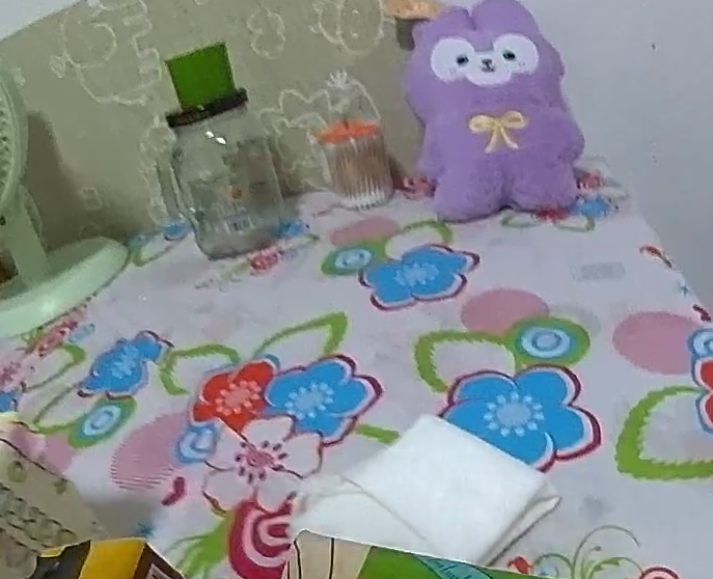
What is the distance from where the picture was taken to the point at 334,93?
25.16 inches

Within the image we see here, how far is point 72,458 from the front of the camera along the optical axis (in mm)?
361

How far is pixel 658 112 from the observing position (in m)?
0.602

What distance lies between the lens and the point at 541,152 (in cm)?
49.8

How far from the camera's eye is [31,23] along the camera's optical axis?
611mm

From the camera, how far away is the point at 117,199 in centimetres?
70.9

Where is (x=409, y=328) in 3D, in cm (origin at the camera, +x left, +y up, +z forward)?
(-3.2, -2.4, 39.3)

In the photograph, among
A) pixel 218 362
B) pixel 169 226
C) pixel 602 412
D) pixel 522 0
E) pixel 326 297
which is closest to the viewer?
pixel 602 412

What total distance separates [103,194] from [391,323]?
1.516ft

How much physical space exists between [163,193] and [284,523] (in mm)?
519

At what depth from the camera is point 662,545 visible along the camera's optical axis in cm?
21.2

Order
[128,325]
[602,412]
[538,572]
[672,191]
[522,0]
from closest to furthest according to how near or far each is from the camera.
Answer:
[538,572] < [602,412] < [128,325] < [522,0] < [672,191]

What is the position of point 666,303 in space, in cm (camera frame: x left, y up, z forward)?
(-18.7, -0.2, 36.0)

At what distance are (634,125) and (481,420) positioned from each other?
0.454 meters

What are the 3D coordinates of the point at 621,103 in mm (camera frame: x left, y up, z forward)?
(-260, 206, 606)

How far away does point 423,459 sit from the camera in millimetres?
250

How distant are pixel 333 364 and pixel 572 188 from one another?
266mm

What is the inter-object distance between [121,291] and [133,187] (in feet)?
0.569

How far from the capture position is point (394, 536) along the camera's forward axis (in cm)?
21.9

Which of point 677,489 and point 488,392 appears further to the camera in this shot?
point 488,392

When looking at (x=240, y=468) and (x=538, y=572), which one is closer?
(x=538, y=572)

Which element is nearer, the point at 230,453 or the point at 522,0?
the point at 230,453

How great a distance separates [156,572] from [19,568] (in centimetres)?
10.6
